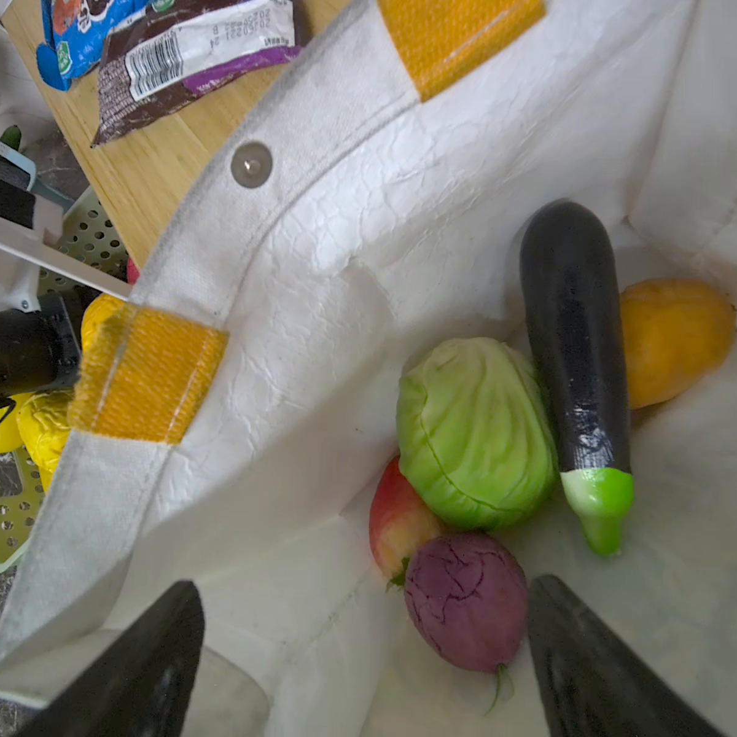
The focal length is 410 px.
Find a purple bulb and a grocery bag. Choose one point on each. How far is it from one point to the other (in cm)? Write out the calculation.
Purple bulb: at (467, 607), depth ≈ 18.5 cm
Grocery bag: at (319, 255), depth ≈ 16.5 cm
Difference across the image ≈ 15.6 cm
Depth difference = 18.5 − 16.5 = 2.0 cm
Straight-line distance = √(difference across the image² + depth difference²) = √(15.6² + 2.0²) = 15.7 cm
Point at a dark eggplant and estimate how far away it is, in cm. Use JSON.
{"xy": [571, 357], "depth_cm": 19.3}
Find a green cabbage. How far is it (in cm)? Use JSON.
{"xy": [473, 433], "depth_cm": 19.2}
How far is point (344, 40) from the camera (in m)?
0.118
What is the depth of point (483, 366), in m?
0.208
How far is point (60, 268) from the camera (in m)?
0.152
